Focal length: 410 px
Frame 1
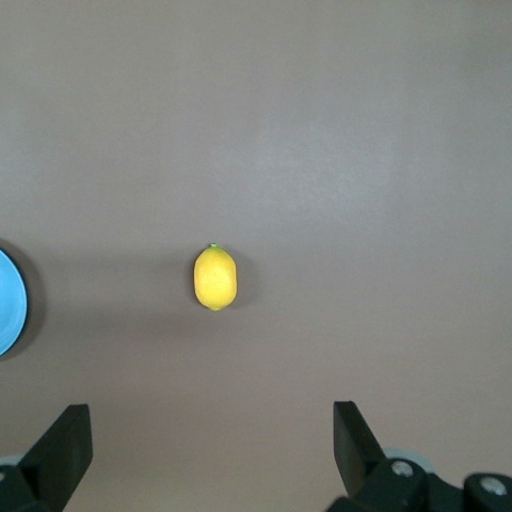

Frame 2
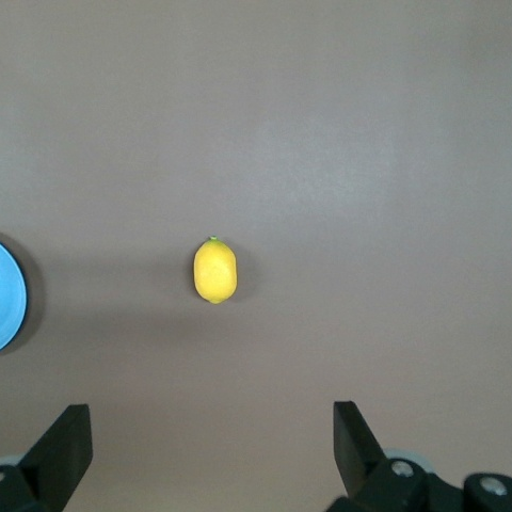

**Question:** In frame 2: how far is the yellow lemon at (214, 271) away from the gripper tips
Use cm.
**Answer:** Distance from the fingertips to the yellow lemon at (214, 271): 38.1 centimetres.

